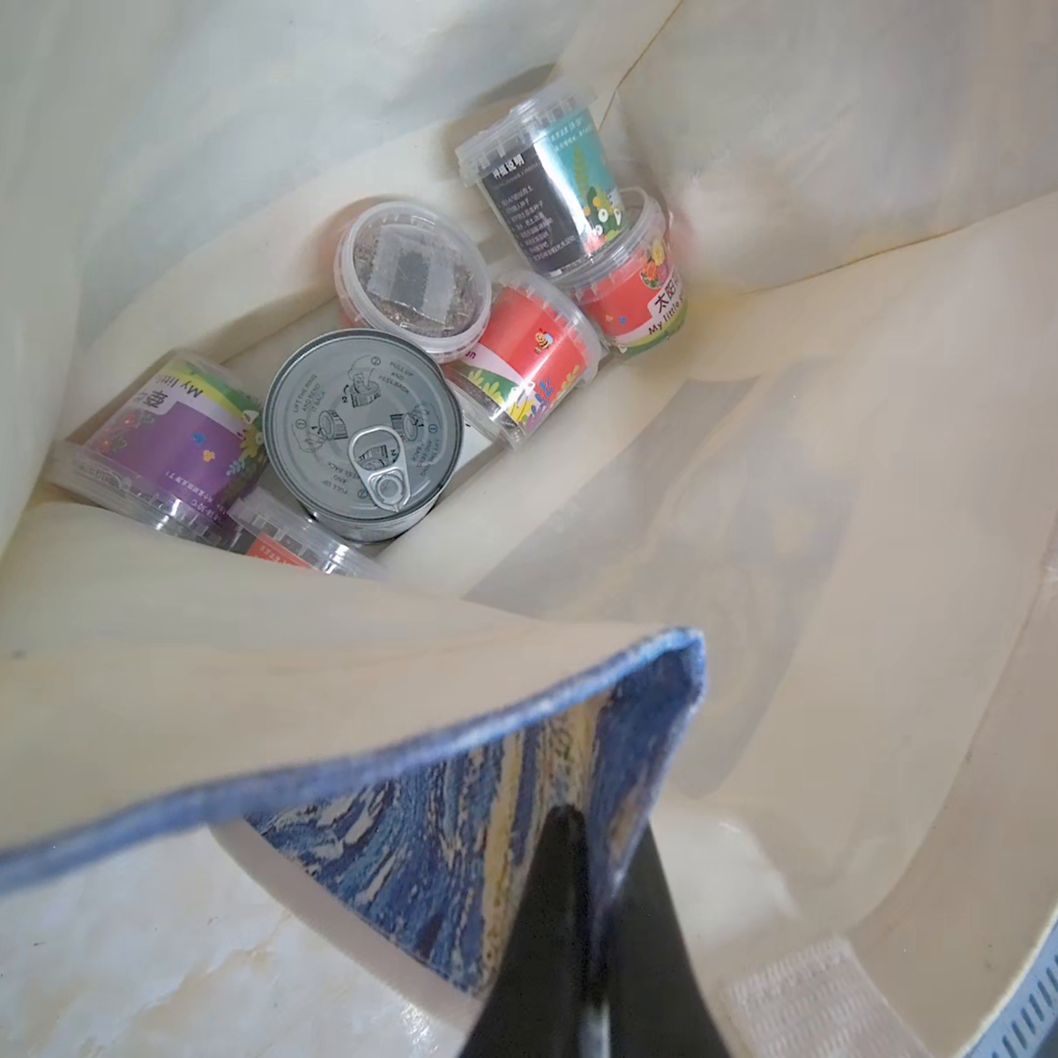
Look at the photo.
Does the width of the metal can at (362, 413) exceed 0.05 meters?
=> yes
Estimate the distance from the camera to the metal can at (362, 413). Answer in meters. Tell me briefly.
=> I'd say 0.228 meters.
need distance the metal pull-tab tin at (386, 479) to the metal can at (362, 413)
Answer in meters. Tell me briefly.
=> 0.025 meters or so.
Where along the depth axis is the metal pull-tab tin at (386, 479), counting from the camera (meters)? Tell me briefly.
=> Somewhere near 0.230 meters.
